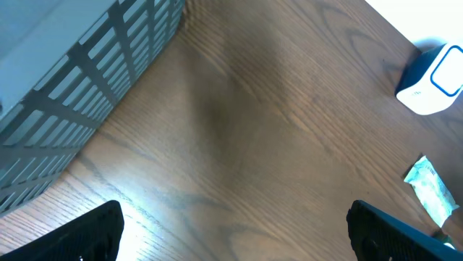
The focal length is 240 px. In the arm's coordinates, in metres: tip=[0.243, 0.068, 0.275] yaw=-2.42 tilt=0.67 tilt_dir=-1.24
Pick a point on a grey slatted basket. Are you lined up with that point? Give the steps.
Grey slatted basket: at (48, 125)
Where the gripper would land if it went straight down: (179, 179)
Offset right in the image ~ -0.114 m
Offset up in the image ~ 0.049 m
Image right, in the arm's axes = (cos(yaw), sin(yaw)) = (cos(-2.42), sin(-2.42)) = (-0.751, -0.661)
Image up, in the arm's axes = (-sin(yaw), cos(yaw)) = (0.661, -0.751)
Move = offset right * image right + offset up * image up = -0.114 * (-0.751, -0.661) + 0.049 * (0.661, -0.751) = (0.118, 0.039) m
Target = tip + move = (0.243, 0.068) + (0.118, 0.039) = (0.361, 0.107) m
Length of the move = sqrt(0.118**2 + 0.039**2) = 0.124 m
Lined up (within 0.02 m)? 0.124 >= 0.02, so no
